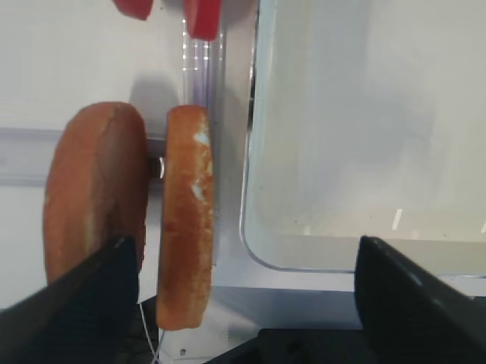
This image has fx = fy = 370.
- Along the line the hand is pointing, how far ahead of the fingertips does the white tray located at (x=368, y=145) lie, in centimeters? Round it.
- 10 centimeters.
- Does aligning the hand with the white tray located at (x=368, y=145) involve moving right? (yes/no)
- Yes.
